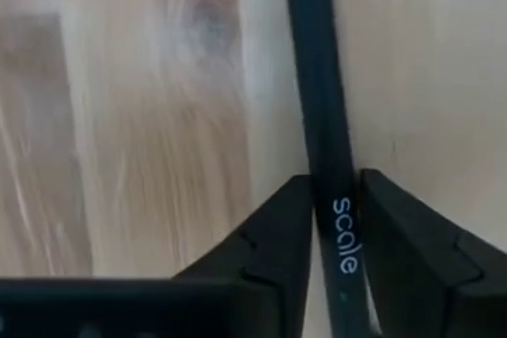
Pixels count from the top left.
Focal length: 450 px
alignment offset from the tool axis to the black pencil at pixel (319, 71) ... Left: 6 millimetres; up: 34 millimetres.
